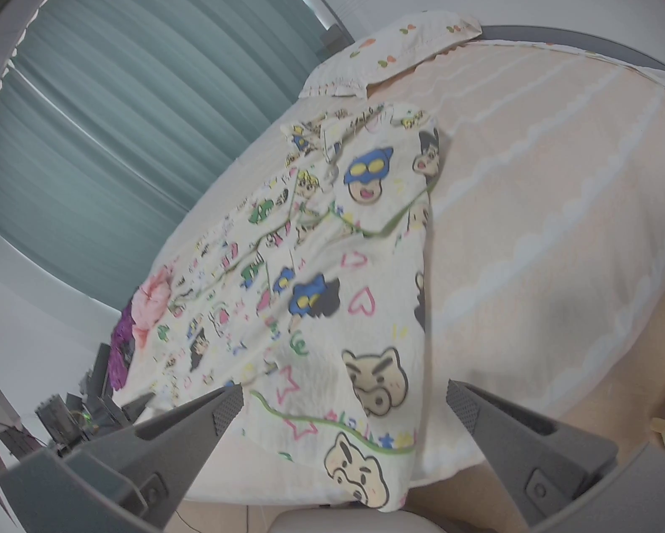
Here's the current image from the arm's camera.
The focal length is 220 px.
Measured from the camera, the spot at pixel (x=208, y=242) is 50.7 centimetres away.
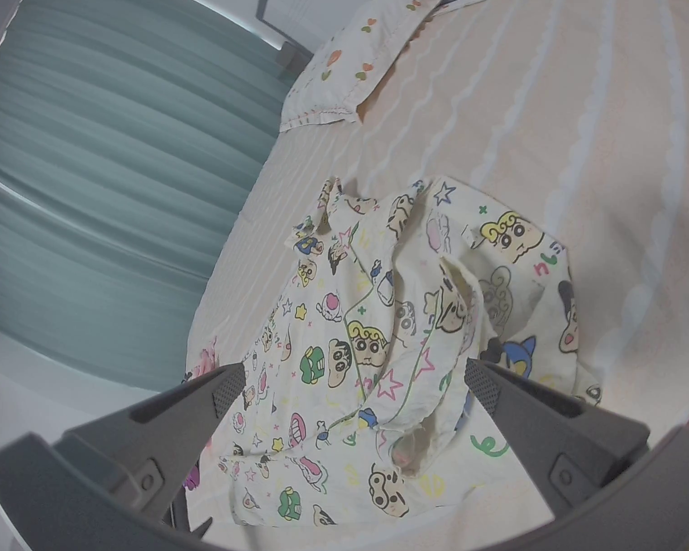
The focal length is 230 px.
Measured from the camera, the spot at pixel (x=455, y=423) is 13.6 centimetres away.
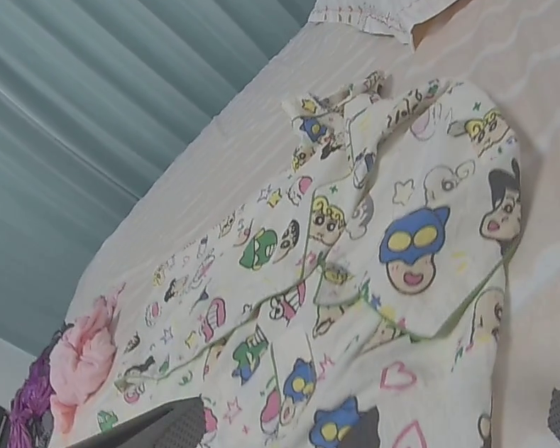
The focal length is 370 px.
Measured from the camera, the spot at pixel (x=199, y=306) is 45.5 centimetres away.
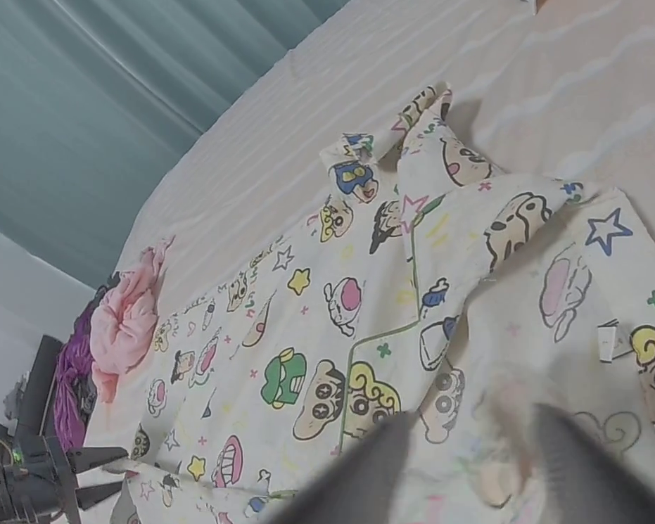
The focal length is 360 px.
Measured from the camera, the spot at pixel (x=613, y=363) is 11.5 centimetres away.
